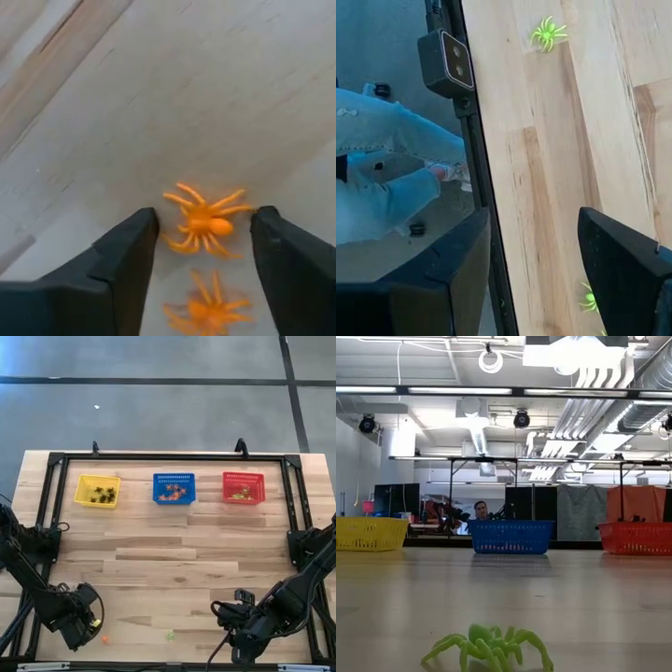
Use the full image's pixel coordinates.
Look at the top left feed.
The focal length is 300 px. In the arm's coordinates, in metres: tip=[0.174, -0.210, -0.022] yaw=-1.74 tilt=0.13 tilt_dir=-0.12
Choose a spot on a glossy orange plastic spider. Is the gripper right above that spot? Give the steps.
Glossy orange plastic spider: at (202, 221)
Spot straight below the gripper: (206, 223)
Error right in the picture ≈ -0.002 m
Error up in the picture ≈ 0.005 m
Picture right, in the arm's axes = (cos(yaw), sin(yaw)) = (cos(-1.74), sin(-1.74)) = (-0.168, -0.986)
Picture up, in the arm's axes = (-sin(yaw), cos(yaw)) = (0.986, -0.168)
Move = error right × picture right + error up × picture up = -0.002 × (-0.168, -0.986) + 0.005 × (0.986, -0.168) = (0.005, 0.001) m
New position = tip + move = (0.174, -0.210) + (0.005, 0.001) = (0.179, -0.209) m
Distance to move = √(0.005² + 0.001²) = 0.005 m
Lined up (within 0.02 m)? 0.005 < 0.02, so yes
